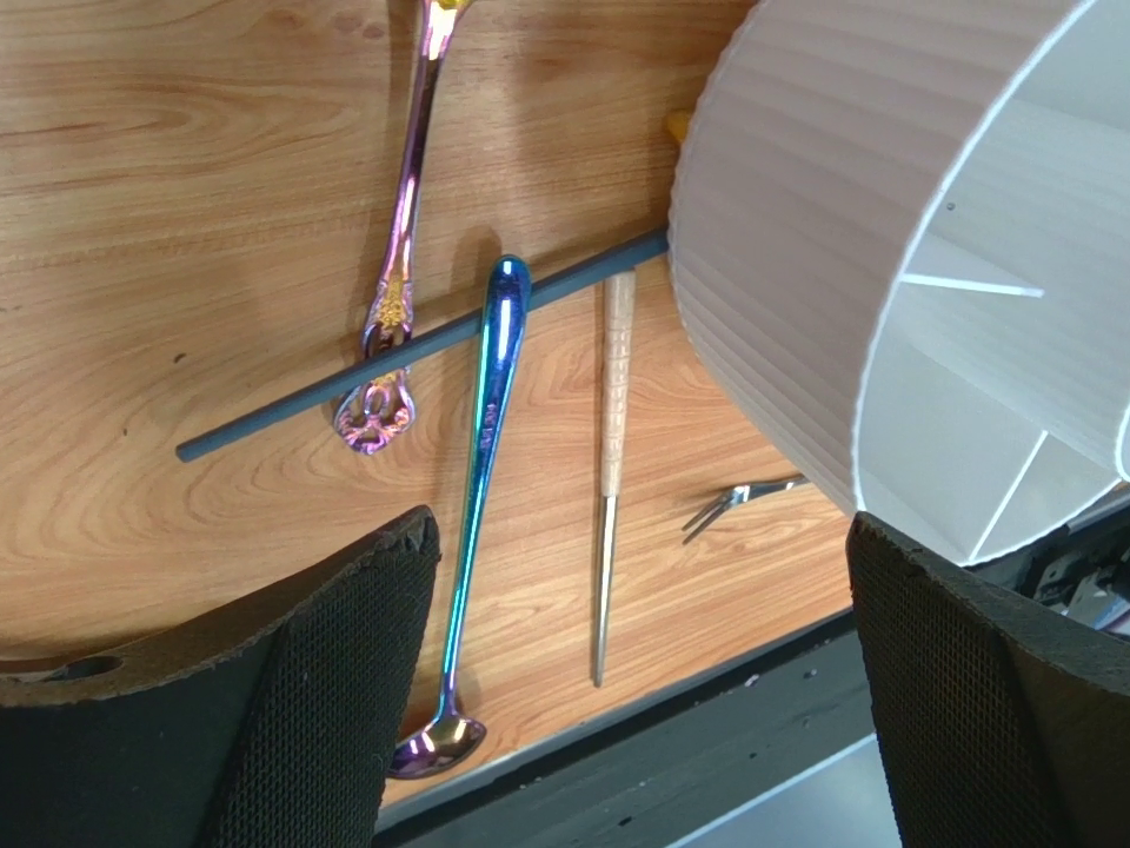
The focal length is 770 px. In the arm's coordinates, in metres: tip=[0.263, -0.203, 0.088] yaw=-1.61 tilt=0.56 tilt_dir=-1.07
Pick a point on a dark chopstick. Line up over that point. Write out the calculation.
Dark chopstick: pixel (411, 353)
Where the gripper would land: (516, 370)
Error right in the image ≈ -0.025 m
Error up in the image ≈ 0.011 m
Image right, in the arm's axes = (cos(yaw), sin(yaw)) = (cos(-1.61), sin(-1.61)) = (-0.039, -0.999)
Image up, in the arm's axes = (-sin(yaw), cos(yaw)) = (0.999, -0.039)
Move = error right · image right + error up · image up = -0.025 · (-0.039, -0.999) + 0.011 · (0.999, -0.039) = (0.012, 0.025) m
Goal = tip + move = (0.263, -0.203) + (0.012, 0.025) = (0.275, -0.178) m
Distance to move = √(0.012² + 0.025²) = 0.028 m
Lined up before the move (within 0.02 m)? 0.028 ≥ 0.02, so no
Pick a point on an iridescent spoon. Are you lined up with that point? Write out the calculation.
Iridescent spoon: pixel (482, 477)
Where the gripper would land: (516, 370)
Error right in the image ≈ -0.013 m
Error up in the image ≈ -0.032 m
Image right, in the arm's axes = (cos(yaw), sin(yaw)) = (cos(-1.61), sin(-1.61)) = (-0.039, -0.999)
Image up, in the arm's axes = (-sin(yaw), cos(yaw)) = (0.999, -0.039)
Move = error right · image right + error up · image up = -0.013 · (-0.039, -0.999) + (-0.032) · (0.999, -0.039) = (-0.031, 0.014) m
Goal = tip + move = (0.263, -0.203) + (-0.031, 0.014) = (0.232, -0.189) m
Distance to move = √((-0.031)² + 0.014²) = 0.034 m
Lined up (within 0.02 m)? 0.034 ≥ 0.02, so no
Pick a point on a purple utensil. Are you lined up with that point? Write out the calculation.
Purple utensil: pixel (405, 230)
Where the gripper would land: (516, 370)
Error right in the image ≈ -0.022 m
Error up in the image ≈ 0.040 m
Image right, in the arm's axes = (cos(yaw), sin(yaw)) = (cos(-1.61), sin(-1.61)) = (-0.039, -0.999)
Image up, in the arm's axes = (-sin(yaw), cos(yaw)) = (0.999, -0.039)
Move = error right · image right + error up · image up = -0.022 · (-0.039, -0.999) + 0.040 · (0.999, -0.039) = (0.041, 0.020) m
Goal = tip + move = (0.263, -0.203) + (0.041, 0.020) = (0.304, -0.183) m
Distance to move = √(0.041² + 0.020²) = 0.046 m
Lined up (within 0.02 m)? 0.046 ≥ 0.02, so no
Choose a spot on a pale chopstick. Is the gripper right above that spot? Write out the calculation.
Pale chopstick: pixel (610, 477)
Where the gripper would land: (516, 370)
Error right in the image ≈ 0.031 m
Error up in the image ≈ -0.053 m
Image right, in the arm's axes = (cos(yaw), sin(yaw)) = (cos(-1.61), sin(-1.61)) = (-0.039, -0.999)
Image up, in the arm's axes = (-sin(yaw), cos(yaw)) = (0.999, -0.039)
Move = error right · image right + error up · image up = 0.031 · (-0.039, -0.999) + (-0.053) · (0.999, -0.039) = (-0.054, -0.029) m
Goal = tip + move = (0.263, -0.203) + (-0.054, -0.029) = (0.209, -0.232) m
Distance to move = √((-0.054)² + (-0.029)²) = 0.061 m
Lined up (within 0.02 m)? 0.061 ≥ 0.02, so no
